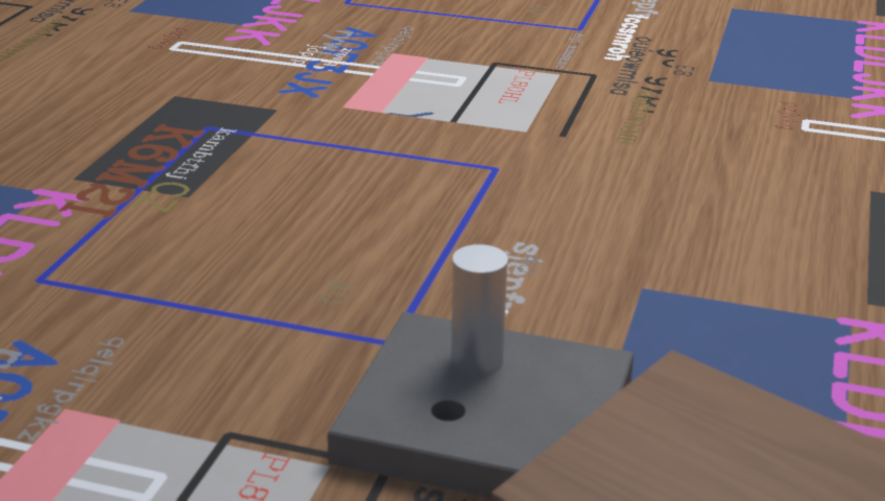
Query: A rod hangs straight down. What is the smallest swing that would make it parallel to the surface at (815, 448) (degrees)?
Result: roughly 90°
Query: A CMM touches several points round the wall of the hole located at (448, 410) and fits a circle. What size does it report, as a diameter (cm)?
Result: roughly 0.8 cm
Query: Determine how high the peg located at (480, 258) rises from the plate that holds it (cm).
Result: roughly 2.9 cm
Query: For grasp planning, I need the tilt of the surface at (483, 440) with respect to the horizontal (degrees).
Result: roughly 0°
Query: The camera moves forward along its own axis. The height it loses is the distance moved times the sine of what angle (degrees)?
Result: roughly 30°
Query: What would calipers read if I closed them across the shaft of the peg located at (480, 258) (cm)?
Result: roughly 1.3 cm
